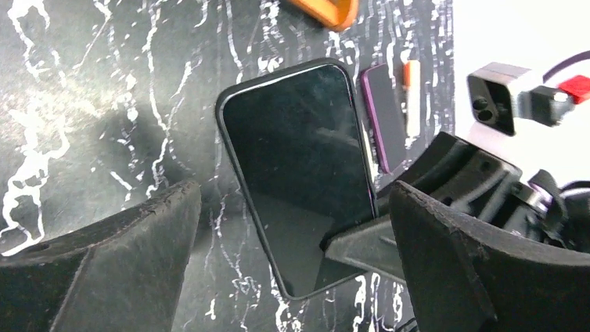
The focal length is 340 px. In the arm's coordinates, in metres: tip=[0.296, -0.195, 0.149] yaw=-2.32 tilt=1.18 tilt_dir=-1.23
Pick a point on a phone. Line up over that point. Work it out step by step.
Phone: pixel (298, 183)
Where the gripper would land: (235, 185)
Error right in the picture ≈ 0.032 m
Error up in the picture ≈ 0.001 m
Picture right, in the arm's axes = (cos(yaw), sin(yaw)) = (cos(-2.32), sin(-2.32)) = (-0.681, -0.732)
Picture up, in the arm's axes = (-sin(yaw), cos(yaw)) = (0.732, -0.681)
Move = error right · picture right + error up · picture up = 0.032 · (-0.681, -0.732) + 0.001 · (0.732, -0.681) = (-0.021, -0.024) m
Target = tip + move = (0.296, -0.195) + (-0.021, -0.024) = (0.275, -0.219) m
Length of the move = √((-0.021)² + (-0.024)²) = 0.032 m
Lined up to begin with (within 0.02 m)? 0.032 ≥ 0.02, so no
